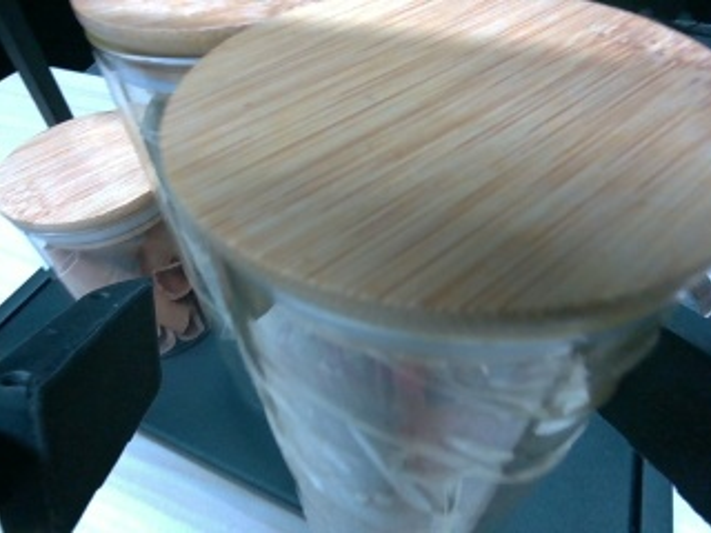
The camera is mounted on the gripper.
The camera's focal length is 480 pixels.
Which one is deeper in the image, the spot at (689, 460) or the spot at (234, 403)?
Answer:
spot at (234, 403)
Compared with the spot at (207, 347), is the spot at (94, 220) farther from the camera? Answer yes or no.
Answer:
No.
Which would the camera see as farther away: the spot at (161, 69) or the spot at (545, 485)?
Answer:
spot at (545, 485)
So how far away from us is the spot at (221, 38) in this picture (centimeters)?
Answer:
8
